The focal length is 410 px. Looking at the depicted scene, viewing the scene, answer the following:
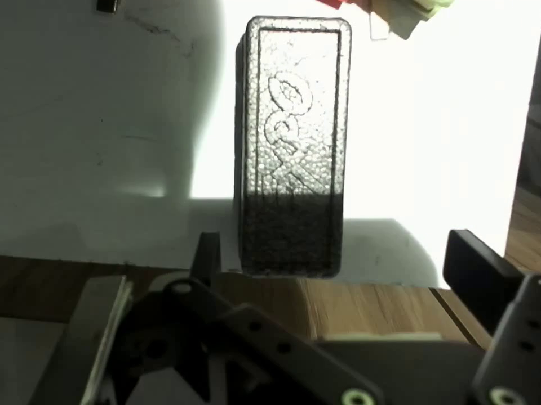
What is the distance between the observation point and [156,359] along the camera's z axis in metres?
0.11

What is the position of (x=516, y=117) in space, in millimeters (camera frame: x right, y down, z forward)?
(127, -44, 218)

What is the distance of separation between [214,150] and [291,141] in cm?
5.0

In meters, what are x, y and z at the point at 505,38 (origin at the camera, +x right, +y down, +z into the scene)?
(0.118, -0.083, 0.212)

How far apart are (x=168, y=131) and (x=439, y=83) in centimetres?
14.3

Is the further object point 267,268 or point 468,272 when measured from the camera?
point 267,268

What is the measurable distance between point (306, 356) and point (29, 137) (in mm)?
206

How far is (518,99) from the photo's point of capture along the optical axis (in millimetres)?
216

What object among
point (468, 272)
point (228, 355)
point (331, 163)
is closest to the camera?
point (228, 355)

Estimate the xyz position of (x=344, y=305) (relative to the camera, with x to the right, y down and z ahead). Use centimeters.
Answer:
(9.3, 12.9, 52.0)

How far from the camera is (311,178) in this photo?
194mm

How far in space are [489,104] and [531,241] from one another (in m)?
0.75

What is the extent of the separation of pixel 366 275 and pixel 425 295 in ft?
1.30

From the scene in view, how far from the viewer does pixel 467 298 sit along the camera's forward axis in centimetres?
14.6

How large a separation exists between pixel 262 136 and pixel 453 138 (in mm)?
105

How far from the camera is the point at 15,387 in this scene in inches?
13.34

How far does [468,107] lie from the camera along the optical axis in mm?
217

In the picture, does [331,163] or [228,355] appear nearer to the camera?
[228,355]

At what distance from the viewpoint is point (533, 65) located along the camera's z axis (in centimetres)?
21.3

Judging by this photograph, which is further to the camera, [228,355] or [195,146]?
[195,146]

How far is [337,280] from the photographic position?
0.745ft

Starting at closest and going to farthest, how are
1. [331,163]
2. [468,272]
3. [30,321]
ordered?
1. [468,272]
2. [331,163]
3. [30,321]

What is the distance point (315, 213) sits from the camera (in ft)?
0.65
